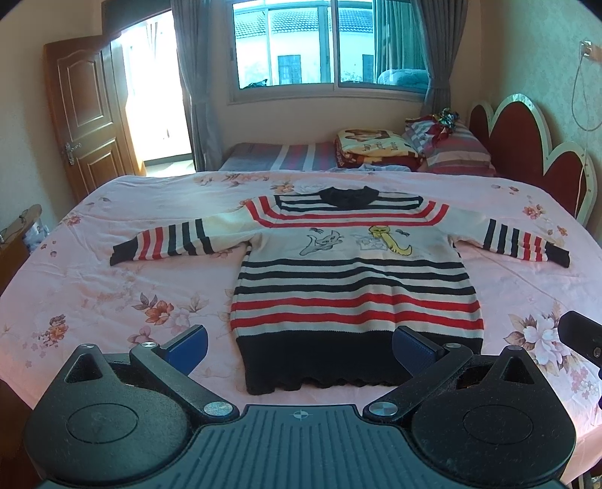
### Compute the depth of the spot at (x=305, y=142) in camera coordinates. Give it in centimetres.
approx. 214.9 cm

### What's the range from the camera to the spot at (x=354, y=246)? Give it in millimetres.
approx. 562 mm

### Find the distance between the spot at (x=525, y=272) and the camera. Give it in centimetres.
approx. 46.9 cm

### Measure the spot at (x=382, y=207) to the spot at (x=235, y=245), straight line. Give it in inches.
approx. 14.5 in

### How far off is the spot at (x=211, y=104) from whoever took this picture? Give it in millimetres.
approx. 1944 mm

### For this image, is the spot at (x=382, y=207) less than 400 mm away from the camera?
no

